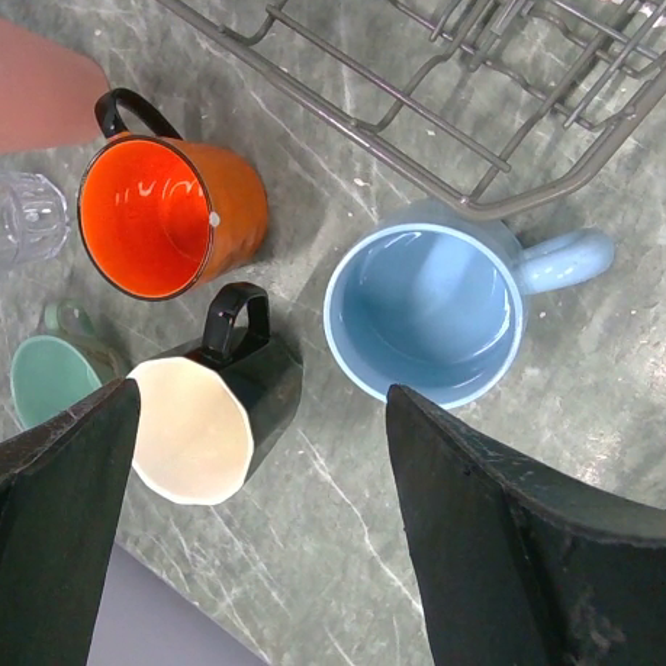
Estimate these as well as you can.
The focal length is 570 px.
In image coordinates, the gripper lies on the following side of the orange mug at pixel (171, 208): right.
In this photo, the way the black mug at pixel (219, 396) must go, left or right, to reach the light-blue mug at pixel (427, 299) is right.
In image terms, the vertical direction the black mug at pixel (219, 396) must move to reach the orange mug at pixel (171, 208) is up.
